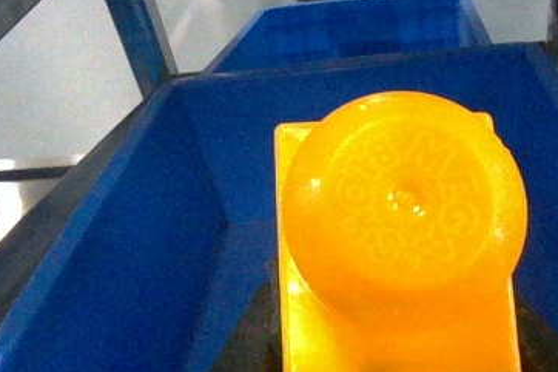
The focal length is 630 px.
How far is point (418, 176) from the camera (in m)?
0.068
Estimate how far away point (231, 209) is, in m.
0.673
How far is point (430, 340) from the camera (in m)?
0.074
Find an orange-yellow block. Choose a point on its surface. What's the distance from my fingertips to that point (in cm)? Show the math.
Where the fingertips would meet: pixel (375, 309), depth ~ 10.0 cm
Orange-yellow block: pixel (401, 201), depth ~ 6.7 cm
Forward = object depth - fingertip depth = 6.7 - 10.0 = -3.3 cm
Right of the fingertips ~ 0.0 cm
Down from the fingertips ~ -1.9 cm
Straight-line distance = sqrt(forward**2 + right**2 + down**2) = sqrt((-3.3)**2 + 0.0**2 + (-1.9)**2) = 3.8 cm
